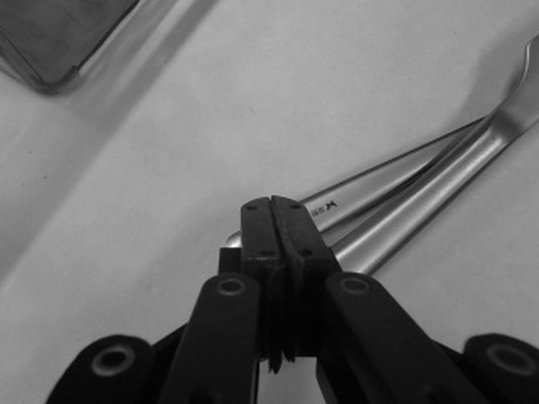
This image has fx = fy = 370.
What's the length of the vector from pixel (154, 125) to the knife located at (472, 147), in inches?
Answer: Close to 4.1 inches.
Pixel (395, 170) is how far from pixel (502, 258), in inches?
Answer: approx 1.7 inches
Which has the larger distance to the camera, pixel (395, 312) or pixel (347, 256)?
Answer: Pixel (347, 256) is more distant.
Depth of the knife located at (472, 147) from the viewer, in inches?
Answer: Estimated at 4.8 inches.
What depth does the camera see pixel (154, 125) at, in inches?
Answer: The camera is 4.9 inches from pixel (154, 125).
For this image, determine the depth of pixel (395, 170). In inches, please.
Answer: It's 4.9 inches away.
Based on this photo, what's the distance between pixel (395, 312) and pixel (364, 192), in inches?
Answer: ~2.5 inches
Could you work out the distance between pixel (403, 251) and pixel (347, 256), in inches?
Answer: Just about 0.7 inches.
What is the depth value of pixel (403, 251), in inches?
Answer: That's 4.7 inches.
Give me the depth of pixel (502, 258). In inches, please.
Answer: Maybe 4.8 inches.
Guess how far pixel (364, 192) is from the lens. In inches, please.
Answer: Roughly 4.8 inches.
